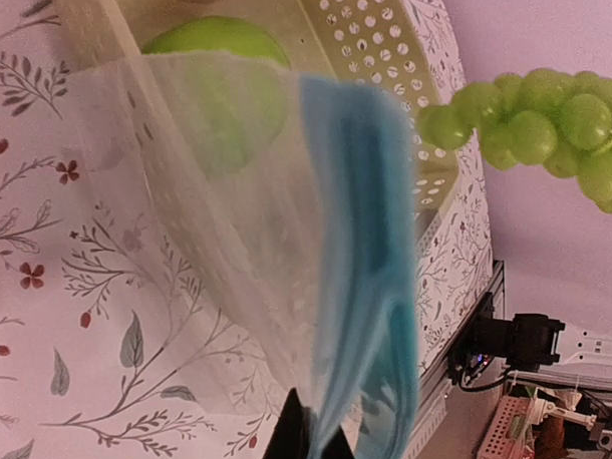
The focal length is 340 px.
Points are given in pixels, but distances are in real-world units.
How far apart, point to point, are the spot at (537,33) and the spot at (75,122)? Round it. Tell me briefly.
Around 67 centimetres, point to point.

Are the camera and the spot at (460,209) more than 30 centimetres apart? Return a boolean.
True

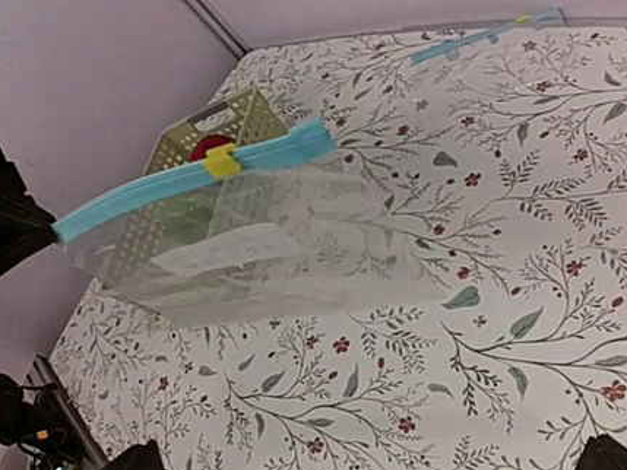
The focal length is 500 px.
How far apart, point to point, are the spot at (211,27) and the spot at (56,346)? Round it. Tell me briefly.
Around 68 centimetres, point to point.

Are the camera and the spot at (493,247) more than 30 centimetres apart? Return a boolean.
True

